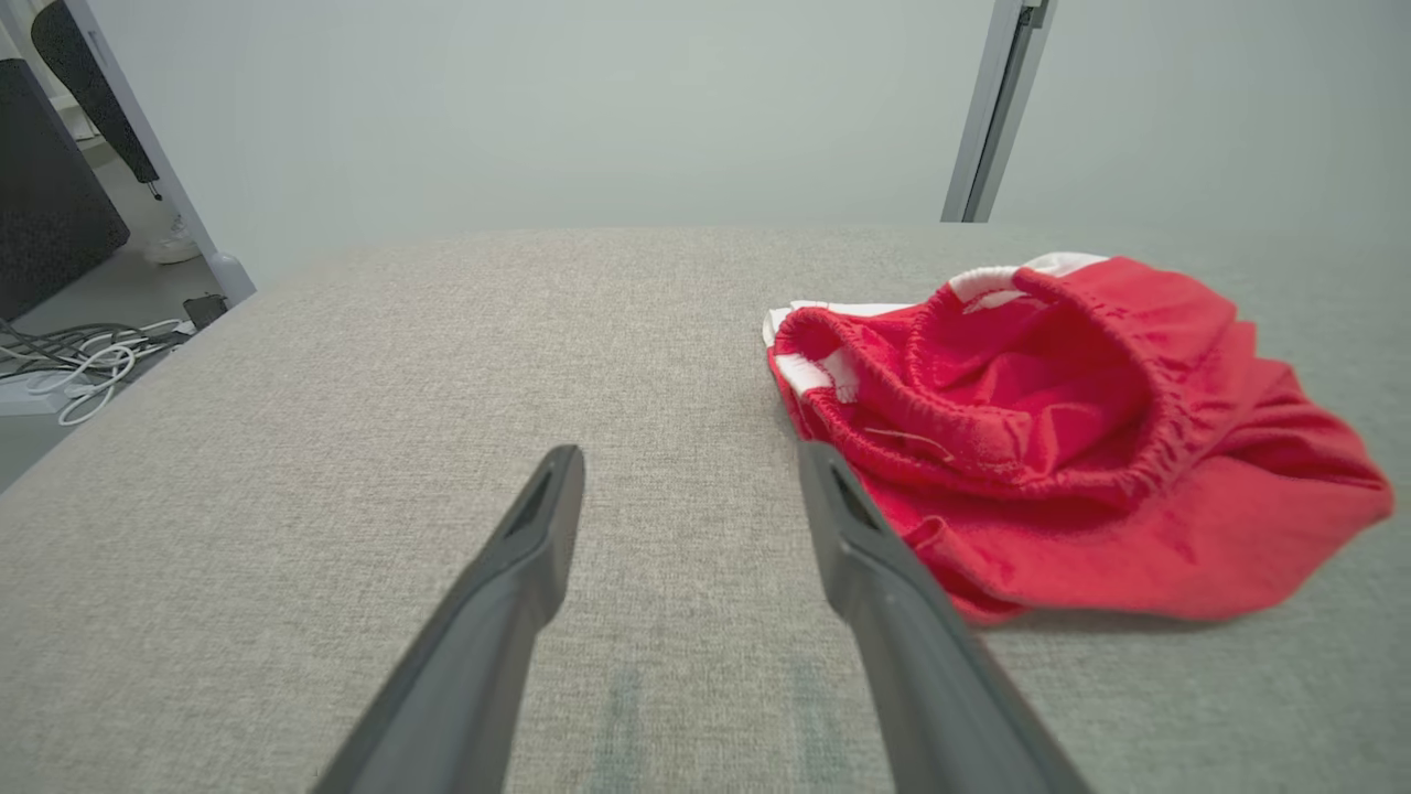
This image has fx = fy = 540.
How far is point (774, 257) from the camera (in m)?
0.346
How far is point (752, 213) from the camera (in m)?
0.685
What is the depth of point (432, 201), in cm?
67.8
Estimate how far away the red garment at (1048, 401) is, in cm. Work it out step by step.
Actual size ~ 12.8 cm
Edge pixels: (944, 286), (1241, 613)
Apparent size = sqrt((1241 - 944)**2 + (613 - 286)**2) = 442 px
Depth = focal length * actual size / apparent size = 540 * 12.8 / 442 = 15.6 cm
